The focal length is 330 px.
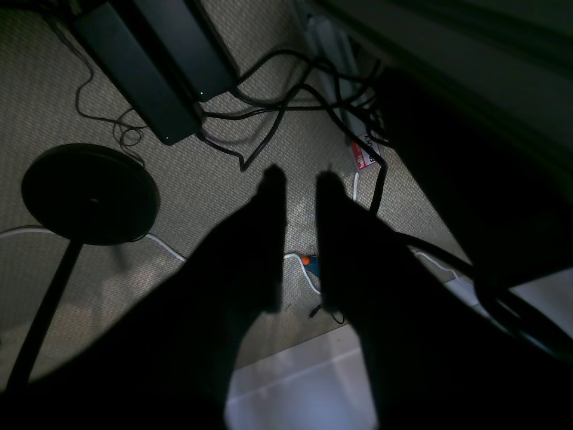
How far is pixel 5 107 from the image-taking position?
56.8 cm

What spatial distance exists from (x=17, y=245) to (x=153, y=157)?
15.54 inches

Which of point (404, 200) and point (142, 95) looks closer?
point (142, 95)

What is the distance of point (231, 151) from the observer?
0.686m

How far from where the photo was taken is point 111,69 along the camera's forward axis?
1.716ft

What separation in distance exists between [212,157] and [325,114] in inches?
9.95

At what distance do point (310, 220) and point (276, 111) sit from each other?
30.9cm

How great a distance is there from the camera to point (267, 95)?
62.4cm

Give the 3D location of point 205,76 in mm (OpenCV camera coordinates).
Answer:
(-139, -237, 567)

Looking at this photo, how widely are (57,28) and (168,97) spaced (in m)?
0.178

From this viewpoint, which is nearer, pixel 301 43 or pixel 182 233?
pixel 301 43

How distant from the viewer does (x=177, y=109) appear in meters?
0.579

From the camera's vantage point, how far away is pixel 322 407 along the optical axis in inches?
45.91

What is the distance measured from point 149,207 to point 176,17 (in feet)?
1.251

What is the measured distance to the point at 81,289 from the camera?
0.870m

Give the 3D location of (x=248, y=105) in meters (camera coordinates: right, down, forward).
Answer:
(-0.072, -0.211, 0.632)

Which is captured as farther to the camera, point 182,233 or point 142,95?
point 182,233

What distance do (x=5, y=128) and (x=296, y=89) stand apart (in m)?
0.519

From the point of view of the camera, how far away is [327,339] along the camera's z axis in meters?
1.270

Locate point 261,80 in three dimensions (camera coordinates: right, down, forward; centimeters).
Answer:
(-4.6, -24.8, 60.4)

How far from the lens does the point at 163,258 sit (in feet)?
2.770
